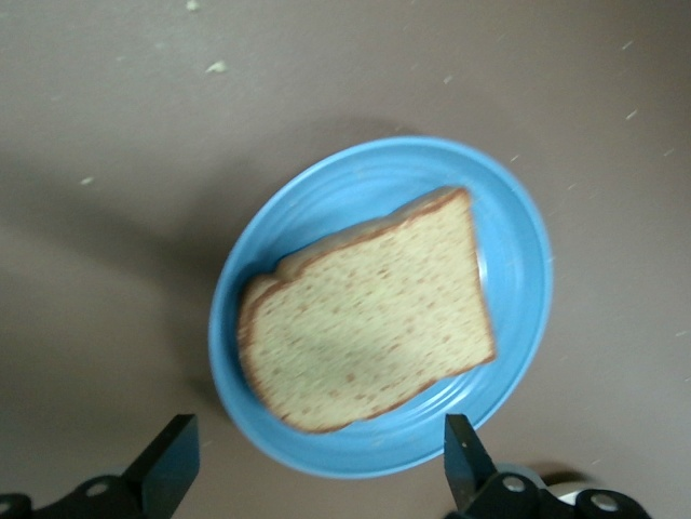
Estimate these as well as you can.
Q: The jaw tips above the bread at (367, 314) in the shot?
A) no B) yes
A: A
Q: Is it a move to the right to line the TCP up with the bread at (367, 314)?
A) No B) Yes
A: B
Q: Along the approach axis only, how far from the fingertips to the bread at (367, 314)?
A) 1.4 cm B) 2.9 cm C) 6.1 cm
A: C
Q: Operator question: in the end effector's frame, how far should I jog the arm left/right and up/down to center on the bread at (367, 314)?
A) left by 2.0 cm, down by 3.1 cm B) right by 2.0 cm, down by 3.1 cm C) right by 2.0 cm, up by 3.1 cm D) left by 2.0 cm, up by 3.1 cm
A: C
